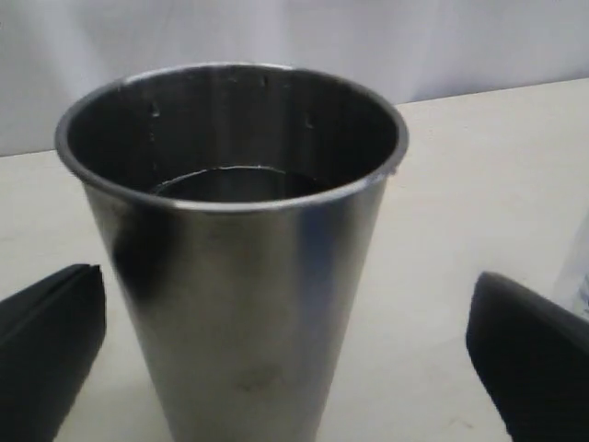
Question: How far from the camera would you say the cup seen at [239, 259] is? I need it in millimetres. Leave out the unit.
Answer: 92

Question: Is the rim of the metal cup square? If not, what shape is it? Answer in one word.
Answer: Round

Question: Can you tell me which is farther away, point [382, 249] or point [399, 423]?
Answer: point [382, 249]

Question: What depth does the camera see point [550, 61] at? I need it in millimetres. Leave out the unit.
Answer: 591

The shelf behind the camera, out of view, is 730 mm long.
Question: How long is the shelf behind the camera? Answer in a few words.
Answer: 730 mm

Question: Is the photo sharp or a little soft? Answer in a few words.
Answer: A little soft

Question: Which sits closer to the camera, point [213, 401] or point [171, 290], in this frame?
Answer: point [171, 290]

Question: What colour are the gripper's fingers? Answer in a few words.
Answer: Black

